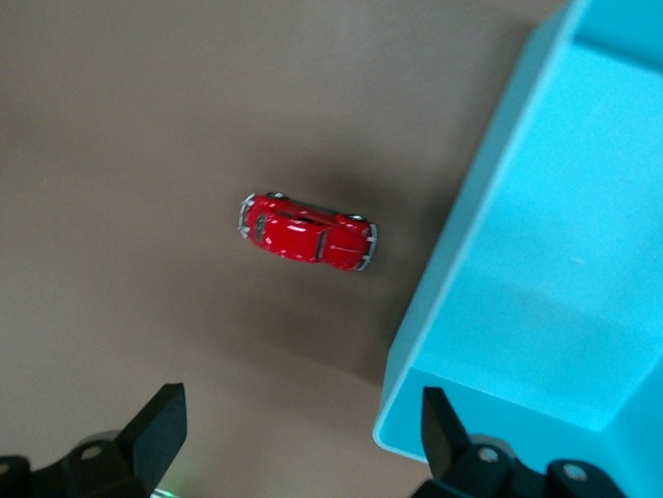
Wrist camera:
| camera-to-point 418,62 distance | 11.6 inches. |
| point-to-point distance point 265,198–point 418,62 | 6.3 inches. |
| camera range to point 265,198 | 13.3 inches. |
